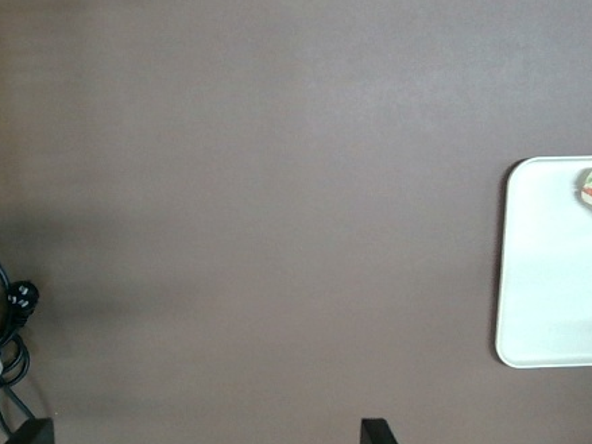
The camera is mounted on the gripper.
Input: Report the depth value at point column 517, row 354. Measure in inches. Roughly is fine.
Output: The camera is 26 in from point column 517, row 354.
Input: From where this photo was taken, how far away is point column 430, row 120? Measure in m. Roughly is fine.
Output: Close to 0.60 m.
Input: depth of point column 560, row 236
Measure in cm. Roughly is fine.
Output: Somewhere near 63 cm.
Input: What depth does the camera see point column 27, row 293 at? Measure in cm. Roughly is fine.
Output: That's 57 cm.
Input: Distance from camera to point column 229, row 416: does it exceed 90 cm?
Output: No
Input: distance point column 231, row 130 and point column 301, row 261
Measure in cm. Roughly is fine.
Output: Best guess: 17 cm.
